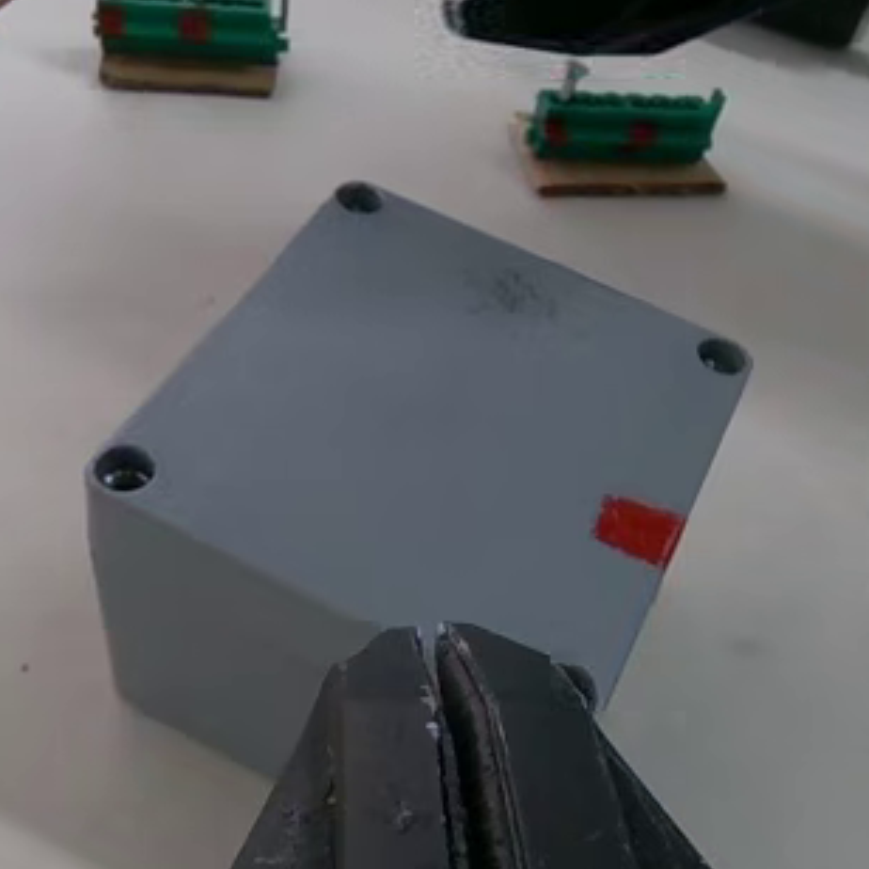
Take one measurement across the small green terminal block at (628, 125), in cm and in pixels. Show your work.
Real size ≈ 4.6 cm
Endpoints: (529, 122), (712, 129)
Size in the image = sqrt((712 - 529)^2 + (129 - 122)^2) = 183 px
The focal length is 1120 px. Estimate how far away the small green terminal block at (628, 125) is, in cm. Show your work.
Distance = focal length * real size / size in the image = 1120 * 4.6 / 183 = 28.2 cm
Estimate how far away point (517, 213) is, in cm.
26.6
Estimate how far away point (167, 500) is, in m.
0.139
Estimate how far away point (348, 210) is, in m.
0.176
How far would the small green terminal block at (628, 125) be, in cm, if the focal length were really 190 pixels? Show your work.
Distance = focal length * real size / size in the image = 190 * 4.6 / 183 = 4.8 cm
